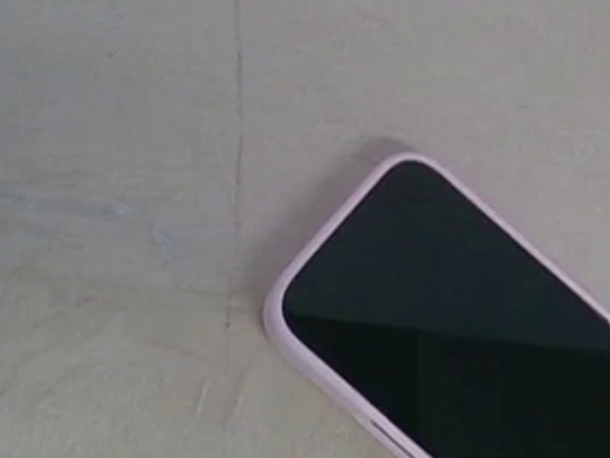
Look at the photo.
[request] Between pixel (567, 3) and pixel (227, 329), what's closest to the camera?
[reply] Pixel (227, 329).
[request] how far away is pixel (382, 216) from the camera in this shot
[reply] 24.9 cm.
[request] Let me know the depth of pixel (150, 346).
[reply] 22.9 cm.
